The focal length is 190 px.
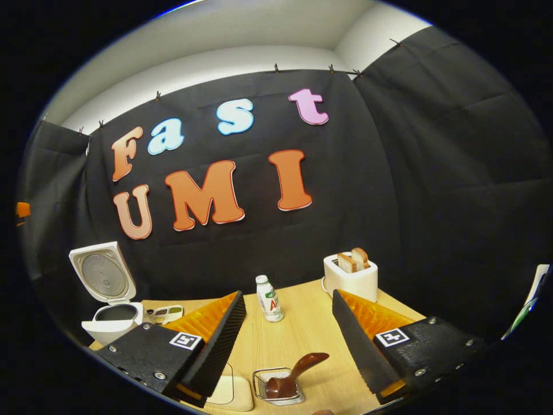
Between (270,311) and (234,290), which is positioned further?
(234,290)

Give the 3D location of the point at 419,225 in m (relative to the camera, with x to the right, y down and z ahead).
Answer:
(0.661, 0.090, 0.676)

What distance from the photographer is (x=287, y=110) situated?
0.813 metres

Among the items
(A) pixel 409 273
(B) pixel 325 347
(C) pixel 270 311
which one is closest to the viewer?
(B) pixel 325 347

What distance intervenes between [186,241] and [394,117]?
1237mm

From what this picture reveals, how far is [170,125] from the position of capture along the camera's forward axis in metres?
0.779

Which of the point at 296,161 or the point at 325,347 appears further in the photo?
the point at 296,161

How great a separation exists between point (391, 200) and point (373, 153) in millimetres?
290

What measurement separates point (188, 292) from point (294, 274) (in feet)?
1.883

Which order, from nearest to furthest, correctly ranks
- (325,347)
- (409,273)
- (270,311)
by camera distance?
(325,347)
(270,311)
(409,273)

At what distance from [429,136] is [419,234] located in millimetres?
517

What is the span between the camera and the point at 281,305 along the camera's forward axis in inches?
24.31

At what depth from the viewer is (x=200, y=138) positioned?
79.2cm

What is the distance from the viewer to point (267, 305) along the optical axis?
19.84 inches

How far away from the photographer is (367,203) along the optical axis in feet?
2.698

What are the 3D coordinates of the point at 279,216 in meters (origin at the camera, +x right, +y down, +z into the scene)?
(0.011, 0.045, 0.828)

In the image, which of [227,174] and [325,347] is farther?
[227,174]

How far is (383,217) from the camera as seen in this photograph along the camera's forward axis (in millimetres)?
816

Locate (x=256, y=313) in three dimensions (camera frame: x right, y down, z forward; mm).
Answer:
(-82, 446, 588)

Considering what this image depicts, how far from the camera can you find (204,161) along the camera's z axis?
2.613ft

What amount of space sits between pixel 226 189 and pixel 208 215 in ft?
0.510

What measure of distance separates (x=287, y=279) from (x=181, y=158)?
2.750 ft

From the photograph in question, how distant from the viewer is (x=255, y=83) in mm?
805
